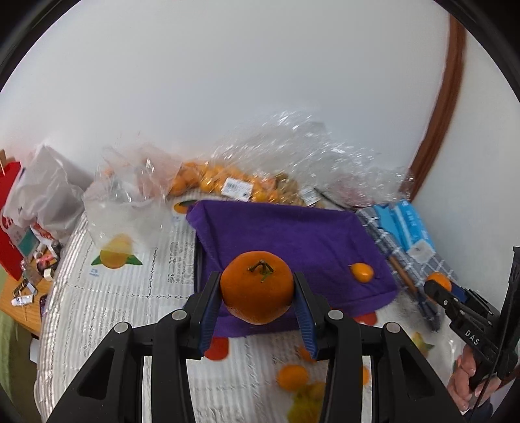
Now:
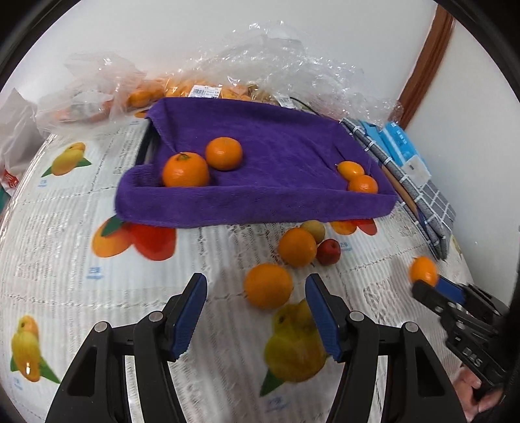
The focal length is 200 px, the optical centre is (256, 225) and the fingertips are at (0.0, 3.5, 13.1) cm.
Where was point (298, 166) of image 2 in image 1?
[318, 272]
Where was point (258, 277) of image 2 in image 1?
[286, 374]
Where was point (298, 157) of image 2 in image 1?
[318, 263]
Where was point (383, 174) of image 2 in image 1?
[389, 267]
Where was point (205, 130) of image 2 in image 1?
[241, 237]
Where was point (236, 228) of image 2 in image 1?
[271, 335]
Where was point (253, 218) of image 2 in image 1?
[283, 327]
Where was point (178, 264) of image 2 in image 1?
[232, 363]
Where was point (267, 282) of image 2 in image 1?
[292, 377]
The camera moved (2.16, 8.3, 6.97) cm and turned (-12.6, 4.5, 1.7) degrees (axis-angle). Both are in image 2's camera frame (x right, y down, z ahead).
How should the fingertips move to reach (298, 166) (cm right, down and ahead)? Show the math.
Match in image 1: (318, 272)
Lens distortion: too large to triangulate
Depth ≈ 25.2 cm
Right of the camera ≈ 5.5 cm
Down from the camera ≈ -7.9 cm
From the fingertips = (right, down, depth) - fingertips = (5.5, -7.9, 25.2) - (0.0, 3.5, 13.1) = (5.5, -11.4, 12.1) cm
Would closing now pinch that exact spot? no
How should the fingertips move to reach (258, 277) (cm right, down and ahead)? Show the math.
Match in image 1: (286, 374)
Lens distortion: too large to triangulate
Depth ≈ 13.5 cm
Right of the camera = (x - centre x) * depth / focal length = (258 - 256) * 13.5 / 200 = 0.1 cm
Down from the camera = (y - centre y) * depth / focal length = (277 - 225) * 13.5 / 200 = 3.5 cm
From the fingertips = (right, down, depth) - fingertips = (0.1, 3.5, 13.5) - (0.0, 3.5, 13.1) = (0.1, 0.0, 0.4) cm
Would closing now pinch that exact spot? yes
